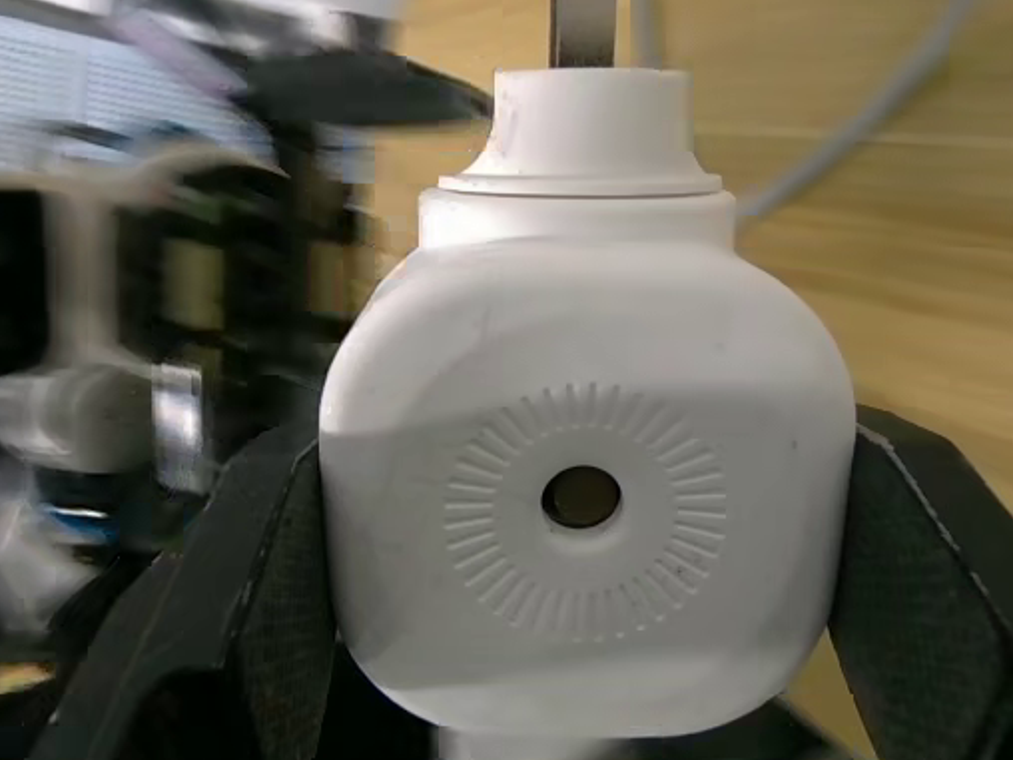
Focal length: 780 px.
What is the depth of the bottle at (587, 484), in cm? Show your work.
Physical size ≈ 7.2 cm
Edge pixels: (587, 68), (587, 737)
Size in the image = 737 - 68 = 669 px
Depth = focal length · physical size / size in the image = 780 · 7.2 / 669 = 8.4 cm
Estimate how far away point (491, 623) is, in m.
0.08
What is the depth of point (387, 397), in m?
0.08
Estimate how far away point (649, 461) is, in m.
0.08
